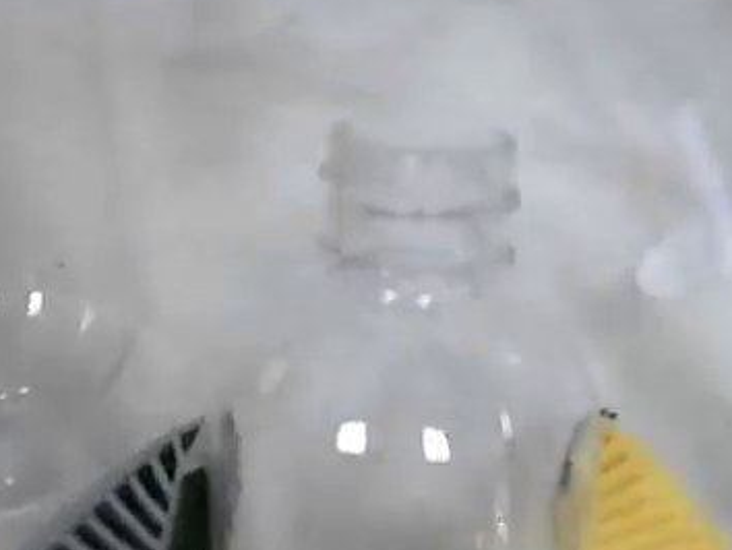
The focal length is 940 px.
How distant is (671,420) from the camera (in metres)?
0.128

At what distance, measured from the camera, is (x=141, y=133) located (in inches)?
4.63

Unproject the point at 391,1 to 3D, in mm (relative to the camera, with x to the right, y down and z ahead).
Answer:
(3, -32, 111)

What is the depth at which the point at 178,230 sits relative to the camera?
0.400ft

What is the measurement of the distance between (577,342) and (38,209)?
73 mm

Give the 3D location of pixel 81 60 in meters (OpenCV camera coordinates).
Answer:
(-0.035, -0.027, 0.115)

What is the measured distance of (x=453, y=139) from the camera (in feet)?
0.380

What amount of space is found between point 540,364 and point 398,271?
2.2 cm

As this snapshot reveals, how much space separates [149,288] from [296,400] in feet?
0.082

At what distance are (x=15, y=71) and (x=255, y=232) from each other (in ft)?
0.118

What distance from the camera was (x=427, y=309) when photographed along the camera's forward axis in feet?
0.394

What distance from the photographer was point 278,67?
0.114m

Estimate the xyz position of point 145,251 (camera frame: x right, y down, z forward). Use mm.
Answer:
(-29, -3, 123)

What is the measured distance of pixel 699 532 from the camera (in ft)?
0.340

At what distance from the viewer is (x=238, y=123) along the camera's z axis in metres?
0.117

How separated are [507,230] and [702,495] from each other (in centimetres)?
4.7

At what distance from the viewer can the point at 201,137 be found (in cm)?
11.8
